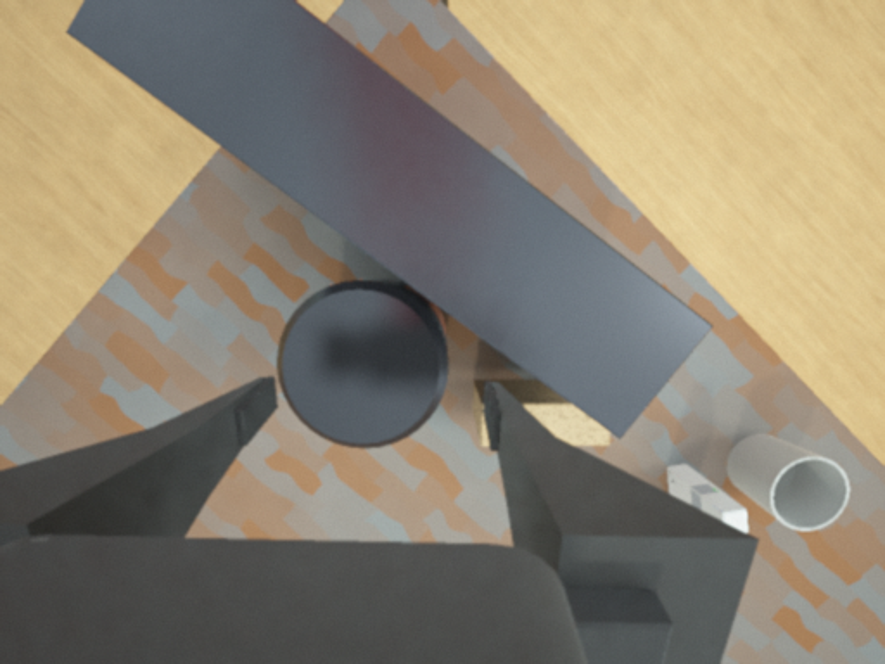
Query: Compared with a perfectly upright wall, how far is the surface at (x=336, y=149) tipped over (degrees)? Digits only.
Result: 90
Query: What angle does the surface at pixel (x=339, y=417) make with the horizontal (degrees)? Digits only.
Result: 0
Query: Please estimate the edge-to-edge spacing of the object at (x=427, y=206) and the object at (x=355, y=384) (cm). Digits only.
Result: 0.4
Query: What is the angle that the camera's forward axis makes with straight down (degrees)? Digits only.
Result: 7
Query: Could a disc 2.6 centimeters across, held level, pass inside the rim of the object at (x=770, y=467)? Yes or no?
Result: Yes.
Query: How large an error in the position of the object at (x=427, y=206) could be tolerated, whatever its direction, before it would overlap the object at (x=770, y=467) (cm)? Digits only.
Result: 14.5
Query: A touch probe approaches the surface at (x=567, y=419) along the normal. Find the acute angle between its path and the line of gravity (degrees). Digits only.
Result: 0
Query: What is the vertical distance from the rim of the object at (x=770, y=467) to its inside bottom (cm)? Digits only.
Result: 3.5
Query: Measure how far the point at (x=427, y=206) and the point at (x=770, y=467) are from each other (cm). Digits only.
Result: 27.3
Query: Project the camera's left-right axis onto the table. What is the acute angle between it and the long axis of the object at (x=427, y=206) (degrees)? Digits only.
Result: 36
